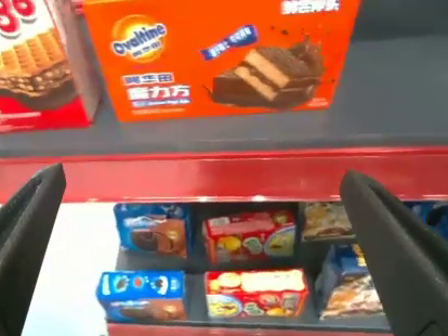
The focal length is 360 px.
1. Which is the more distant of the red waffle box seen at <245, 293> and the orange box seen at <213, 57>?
The red waffle box
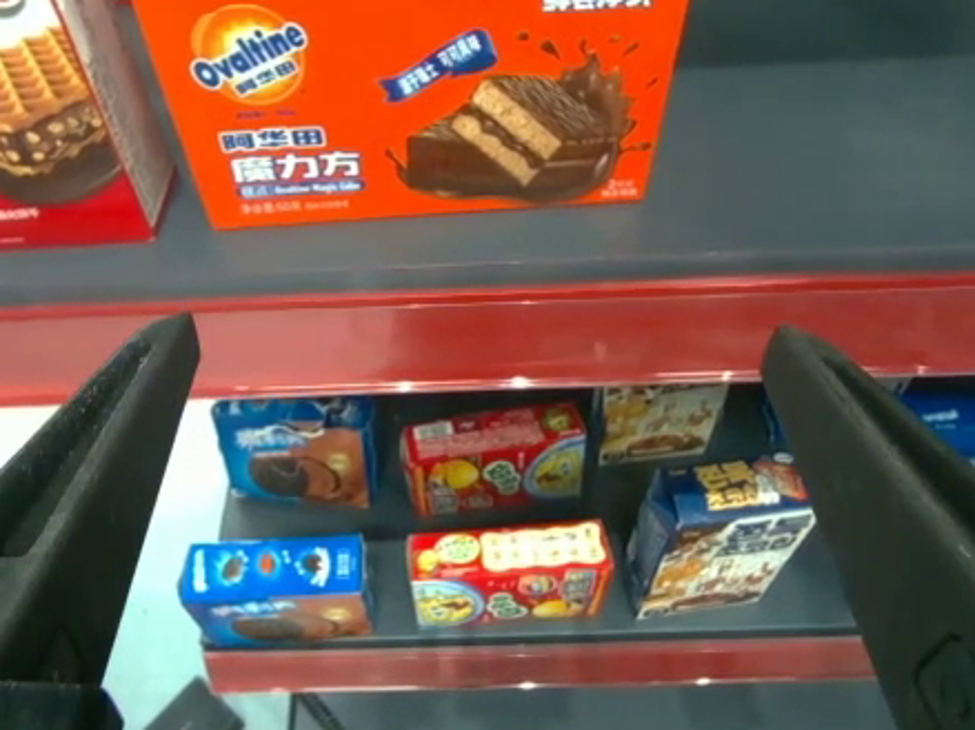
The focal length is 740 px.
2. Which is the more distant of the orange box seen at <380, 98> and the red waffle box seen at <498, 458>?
The red waffle box
